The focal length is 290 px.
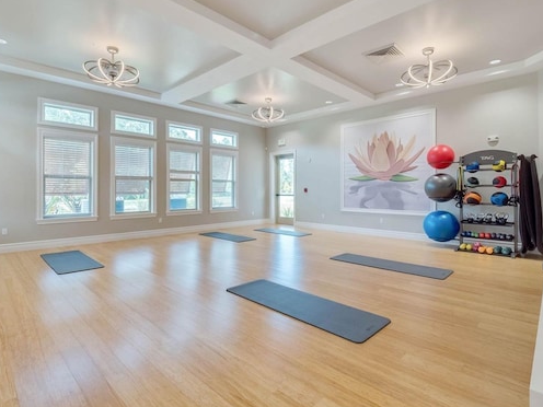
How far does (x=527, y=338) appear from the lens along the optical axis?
7.30ft

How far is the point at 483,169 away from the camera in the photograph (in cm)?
544

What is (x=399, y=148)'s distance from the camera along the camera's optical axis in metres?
6.78

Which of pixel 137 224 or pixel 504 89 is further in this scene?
pixel 137 224

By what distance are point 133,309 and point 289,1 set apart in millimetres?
3810

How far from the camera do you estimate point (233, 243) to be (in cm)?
645

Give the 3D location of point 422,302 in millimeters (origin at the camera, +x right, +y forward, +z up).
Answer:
(1557, 3000, -1018)

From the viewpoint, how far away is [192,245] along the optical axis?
20.3ft

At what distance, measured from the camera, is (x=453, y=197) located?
220 inches

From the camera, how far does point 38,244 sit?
593cm

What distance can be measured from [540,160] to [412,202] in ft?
7.66

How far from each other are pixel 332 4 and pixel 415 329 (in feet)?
12.0

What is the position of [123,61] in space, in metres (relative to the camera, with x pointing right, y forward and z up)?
(-2.61, 5.22, 2.51)

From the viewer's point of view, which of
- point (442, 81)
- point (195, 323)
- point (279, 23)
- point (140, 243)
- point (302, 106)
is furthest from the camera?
point (302, 106)

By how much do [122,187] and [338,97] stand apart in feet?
18.3

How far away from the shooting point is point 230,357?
2.11m

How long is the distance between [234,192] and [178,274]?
5.25m

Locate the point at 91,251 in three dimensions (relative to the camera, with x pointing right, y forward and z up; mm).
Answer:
(-3381, 5698, -889)

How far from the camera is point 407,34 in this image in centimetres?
406

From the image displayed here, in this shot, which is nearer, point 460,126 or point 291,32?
point 291,32

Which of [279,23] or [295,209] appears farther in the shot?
[295,209]

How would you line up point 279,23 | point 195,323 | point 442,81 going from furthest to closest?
point 442,81 > point 279,23 > point 195,323

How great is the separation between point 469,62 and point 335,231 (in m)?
4.80
